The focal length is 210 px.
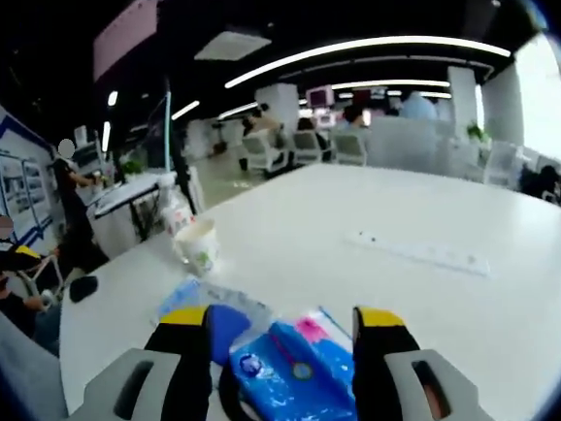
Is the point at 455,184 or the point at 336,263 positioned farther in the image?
the point at 455,184

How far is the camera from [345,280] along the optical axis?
0.28 meters

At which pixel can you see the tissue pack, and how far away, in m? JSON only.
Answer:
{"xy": [293, 374], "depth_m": 0.126}

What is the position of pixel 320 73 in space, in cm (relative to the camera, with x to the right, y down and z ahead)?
(113.4, -389.2, 481.5)

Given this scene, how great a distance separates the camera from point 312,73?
482.3 centimetres

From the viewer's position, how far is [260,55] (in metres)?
3.36

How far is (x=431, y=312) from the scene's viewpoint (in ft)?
0.60

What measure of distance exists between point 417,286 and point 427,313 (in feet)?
0.17

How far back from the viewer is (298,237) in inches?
16.22

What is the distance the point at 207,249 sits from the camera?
0.31 m

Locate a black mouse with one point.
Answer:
(82, 288)

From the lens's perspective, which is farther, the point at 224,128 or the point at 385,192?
the point at 224,128

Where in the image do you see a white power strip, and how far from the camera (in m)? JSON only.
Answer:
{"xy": [420, 253], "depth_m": 0.289}

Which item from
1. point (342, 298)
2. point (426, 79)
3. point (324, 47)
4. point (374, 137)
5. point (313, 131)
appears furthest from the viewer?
point (426, 79)

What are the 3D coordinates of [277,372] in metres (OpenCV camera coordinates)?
(-0.003, 0.130, 0.129)

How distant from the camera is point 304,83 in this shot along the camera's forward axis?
5.20 metres

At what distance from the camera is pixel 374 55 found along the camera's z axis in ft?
11.52

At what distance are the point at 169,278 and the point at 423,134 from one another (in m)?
1.10

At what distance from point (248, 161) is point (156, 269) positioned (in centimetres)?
276.7

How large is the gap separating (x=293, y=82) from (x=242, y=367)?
6287 mm
